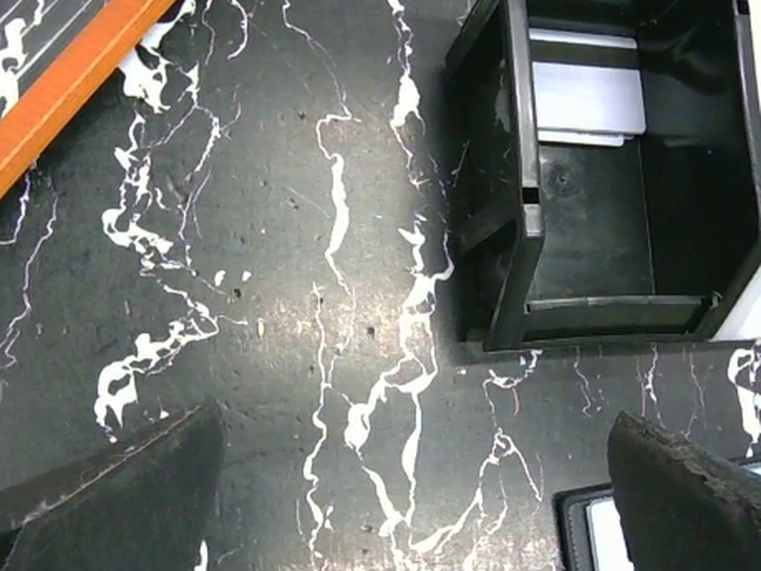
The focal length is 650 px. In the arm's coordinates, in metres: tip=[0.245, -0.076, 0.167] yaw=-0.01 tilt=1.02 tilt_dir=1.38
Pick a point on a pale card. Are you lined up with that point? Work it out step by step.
Pale card: pixel (582, 85)
Spot straight below the gripper: (323, 418)
Gap right in the picture ≈ 0.131 m
Gap up in the picture ≈ 0.175 m
Picture right, in the arm's axes = (cos(yaw), sin(yaw)) = (cos(-0.01), sin(-0.01)) = (1.000, -0.010)
Picture up, in the arm's axes = (-sin(yaw), cos(yaw)) = (0.010, 1.000)
Move = gap right × picture right + gap up × picture up = 0.131 × (1.000, -0.010) + 0.175 × (0.010, 1.000) = (0.133, 0.174) m
New position = tip + move = (0.245, -0.076) + (0.133, 0.174) = (0.378, 0.098) m
Length of the move = √(0.133² + 0.174²) = 0.219 m
Lined up (within 0.02 m)? 0.219 ≥ 0.02, so no
